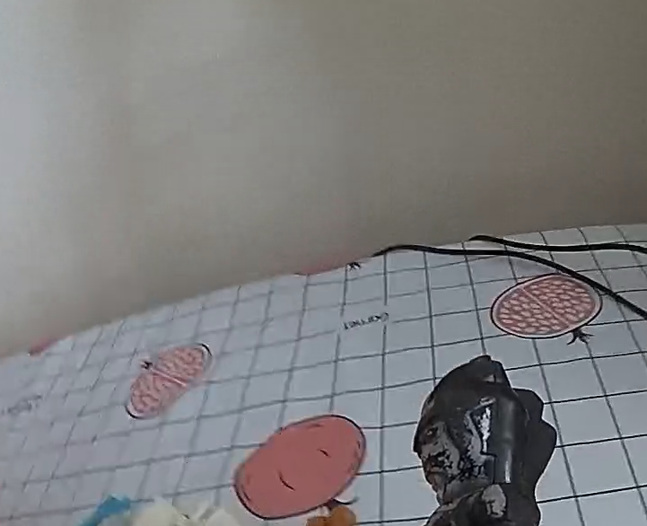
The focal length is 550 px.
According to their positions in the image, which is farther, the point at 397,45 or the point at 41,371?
the point at 41,371

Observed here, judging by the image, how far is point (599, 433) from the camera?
23.3cm

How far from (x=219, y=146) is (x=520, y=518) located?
1.381 ft

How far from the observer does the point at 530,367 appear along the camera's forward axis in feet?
0.940

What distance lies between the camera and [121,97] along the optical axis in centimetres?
46.3

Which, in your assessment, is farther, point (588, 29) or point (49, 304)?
point (49, 304)

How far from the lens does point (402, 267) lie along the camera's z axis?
0.423 metres

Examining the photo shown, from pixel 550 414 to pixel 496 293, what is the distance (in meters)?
0.115

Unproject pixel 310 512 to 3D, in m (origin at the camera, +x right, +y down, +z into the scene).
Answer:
(-0.010, 0.124, 0.258)

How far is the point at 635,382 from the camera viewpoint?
0.250 metres

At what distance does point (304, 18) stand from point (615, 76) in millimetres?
221

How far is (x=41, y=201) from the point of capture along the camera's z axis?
1.714ft

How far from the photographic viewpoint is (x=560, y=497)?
212 mm

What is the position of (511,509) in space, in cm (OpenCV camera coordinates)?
(3.6, 4.7, 9.4)

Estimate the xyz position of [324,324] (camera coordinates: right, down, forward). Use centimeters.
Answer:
(0.1, 4.4, 39.3)

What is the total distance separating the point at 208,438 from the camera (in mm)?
336

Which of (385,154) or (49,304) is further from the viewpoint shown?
(49,304)

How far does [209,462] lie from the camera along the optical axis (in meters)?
0.317

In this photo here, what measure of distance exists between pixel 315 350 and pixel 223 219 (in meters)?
0.186

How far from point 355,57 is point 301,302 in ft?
0.626

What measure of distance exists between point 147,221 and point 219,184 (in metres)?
0.092
